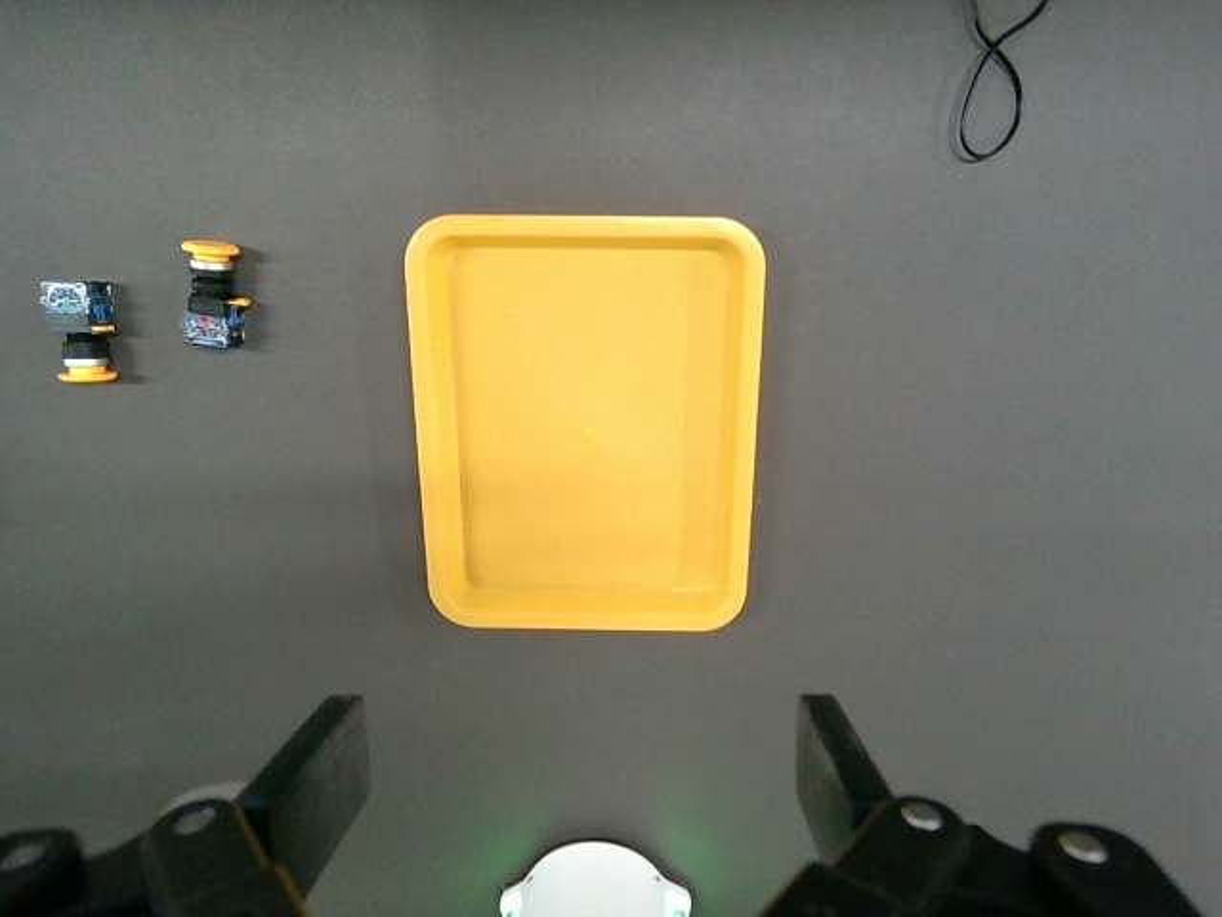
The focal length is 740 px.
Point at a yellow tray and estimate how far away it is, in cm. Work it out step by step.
Position in the image: (587, 344)
Opposite edges: (584, 216), (584, 627)
Apparent size = 627 - 216 = 411 px
Physical size: about 33.3 cm
Depth = focal length * physical size / apparent size = 740 * 33.3 / 411 = 60.0 cm
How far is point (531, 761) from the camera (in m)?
0.699
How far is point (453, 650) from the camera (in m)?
0.668
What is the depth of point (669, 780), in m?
0.701
